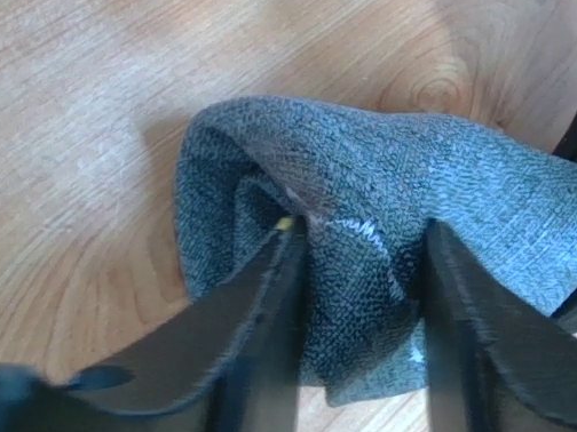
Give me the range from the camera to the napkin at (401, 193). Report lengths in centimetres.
I'd estimate 14.1 centimetres.

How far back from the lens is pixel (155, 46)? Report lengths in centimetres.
The camera is 16.8 centimetres from pixel (155, 46).

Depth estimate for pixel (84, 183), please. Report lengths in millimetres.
162 millimetres from the camera.

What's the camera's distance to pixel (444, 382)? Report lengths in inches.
I'd say 3.9 inches.

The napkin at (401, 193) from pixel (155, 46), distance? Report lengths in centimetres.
Roughly 6.7 centimetres.

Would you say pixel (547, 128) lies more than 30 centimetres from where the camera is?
no

